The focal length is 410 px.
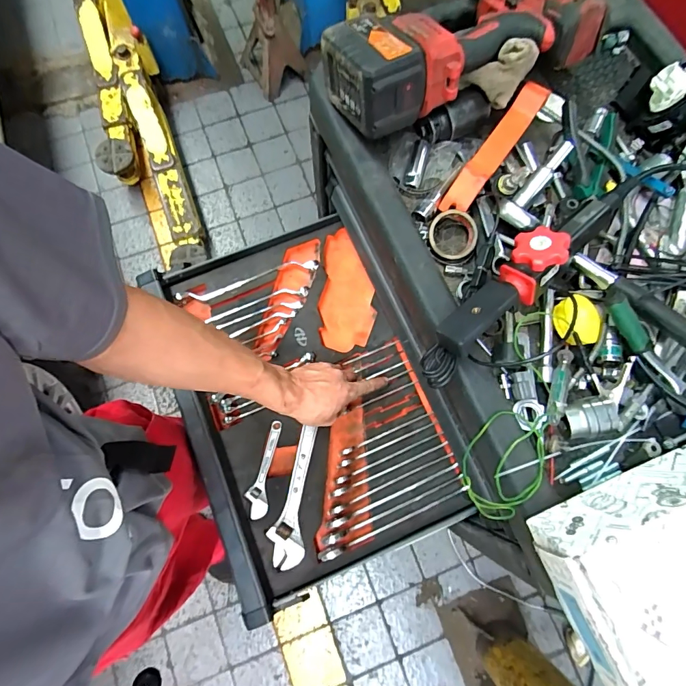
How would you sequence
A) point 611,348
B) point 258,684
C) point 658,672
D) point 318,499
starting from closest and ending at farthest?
1. point 658,672
2. point 611,348
3. point 318,499
4. point 258,684

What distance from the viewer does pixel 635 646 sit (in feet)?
0.96

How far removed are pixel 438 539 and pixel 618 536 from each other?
108.2 centimetres

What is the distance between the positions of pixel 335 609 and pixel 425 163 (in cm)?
124.7

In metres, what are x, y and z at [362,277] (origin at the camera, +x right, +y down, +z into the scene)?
(0.037, -0.123, 0.769)

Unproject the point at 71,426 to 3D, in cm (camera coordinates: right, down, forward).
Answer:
(-24.9, 7.6, 37.5)

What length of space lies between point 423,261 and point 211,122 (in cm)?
167.5

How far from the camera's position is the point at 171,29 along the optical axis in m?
1.51

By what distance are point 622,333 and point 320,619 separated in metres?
1.22

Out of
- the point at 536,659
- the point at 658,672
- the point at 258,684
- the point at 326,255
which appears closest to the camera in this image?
the point at 658,672

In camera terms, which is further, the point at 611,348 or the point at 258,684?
the point at 258,684

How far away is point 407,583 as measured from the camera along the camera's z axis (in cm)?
126.0

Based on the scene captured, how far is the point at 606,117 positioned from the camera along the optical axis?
50.3cm

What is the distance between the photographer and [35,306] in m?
0.26

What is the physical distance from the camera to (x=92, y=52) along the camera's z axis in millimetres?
1707

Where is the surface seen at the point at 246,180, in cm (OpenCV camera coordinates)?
(-39.4, -66.5, 166.7)

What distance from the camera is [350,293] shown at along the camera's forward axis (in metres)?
0.75

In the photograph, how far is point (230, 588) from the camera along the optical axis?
1.25m

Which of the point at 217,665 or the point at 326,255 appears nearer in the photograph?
the point at 326,255

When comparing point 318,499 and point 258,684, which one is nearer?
point 318,499

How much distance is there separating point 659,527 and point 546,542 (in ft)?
0.27

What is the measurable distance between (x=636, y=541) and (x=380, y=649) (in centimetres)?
119.0

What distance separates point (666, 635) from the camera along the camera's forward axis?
29.2 centimetres
